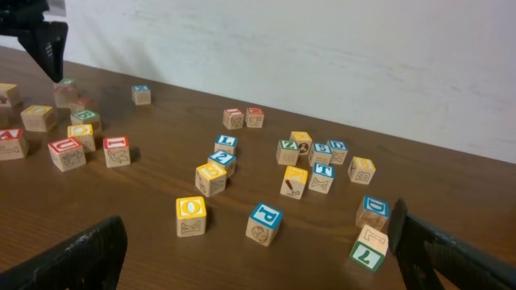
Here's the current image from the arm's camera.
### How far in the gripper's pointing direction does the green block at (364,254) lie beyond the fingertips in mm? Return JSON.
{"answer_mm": 137}

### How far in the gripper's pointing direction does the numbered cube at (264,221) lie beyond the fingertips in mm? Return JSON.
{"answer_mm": 147}

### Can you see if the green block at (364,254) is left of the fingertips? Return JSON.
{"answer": false}

